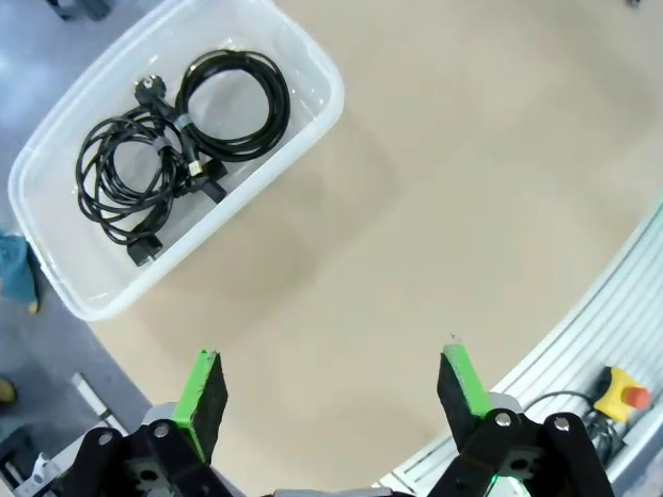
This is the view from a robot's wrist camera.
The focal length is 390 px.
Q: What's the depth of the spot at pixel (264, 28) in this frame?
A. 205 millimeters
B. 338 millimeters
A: B. 338 millimeters
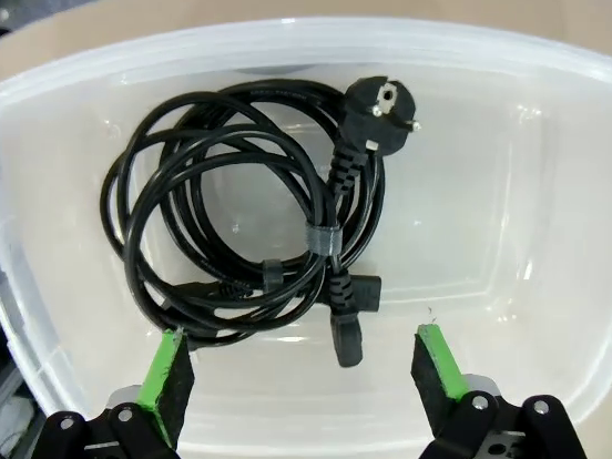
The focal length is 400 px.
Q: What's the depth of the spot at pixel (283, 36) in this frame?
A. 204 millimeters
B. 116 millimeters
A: B. 116 millimeters
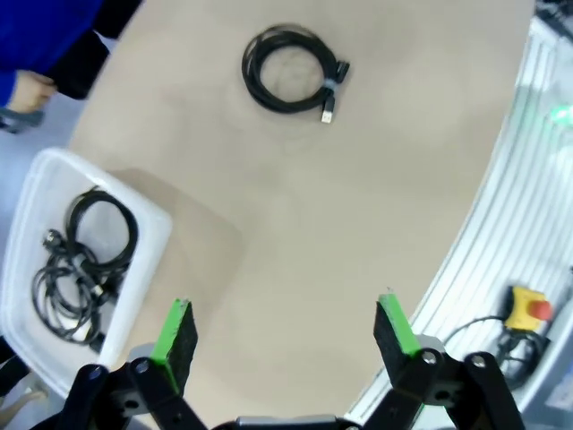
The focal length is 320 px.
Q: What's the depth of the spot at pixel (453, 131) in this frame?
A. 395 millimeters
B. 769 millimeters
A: A. 395 millimeters
